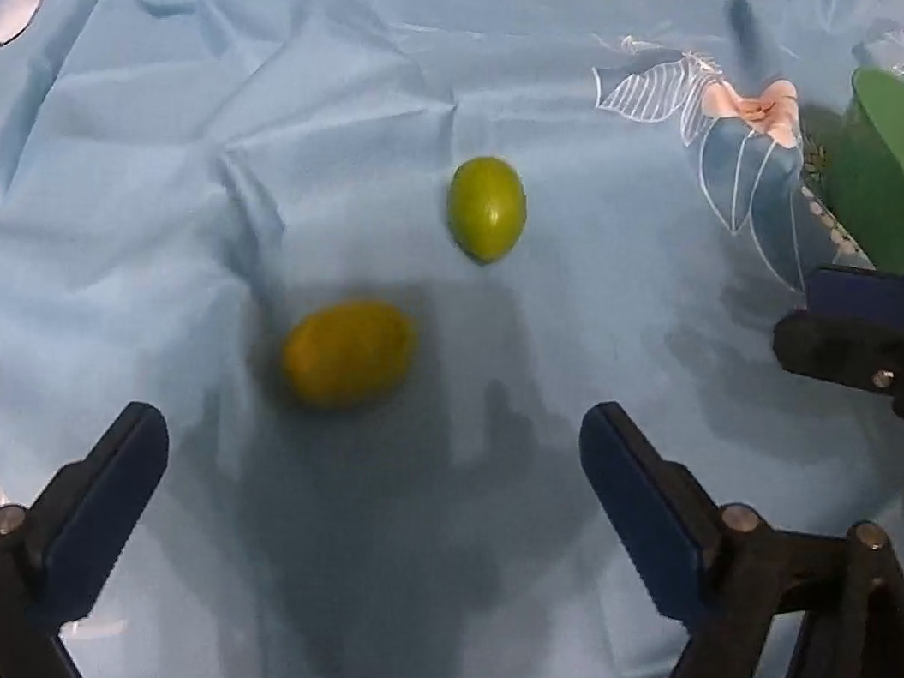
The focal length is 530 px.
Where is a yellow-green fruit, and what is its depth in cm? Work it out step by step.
Position in the image: (348, 353)
Opposite edges: (286, 376), (414, 330)
Span in the image = sqrt((414 - 286)**2 + (376 - 330)**2) = 136 px
Real span ~ 4.4 cm
Distance from the camera = focal length * real span / span in the image = 530 * 4.4 / 136 = 17.1 cm
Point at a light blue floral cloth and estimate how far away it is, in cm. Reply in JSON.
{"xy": [396, 604], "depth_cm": 13.6}
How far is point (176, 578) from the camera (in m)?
0.136
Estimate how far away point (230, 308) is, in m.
0.167
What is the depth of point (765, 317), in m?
0.200
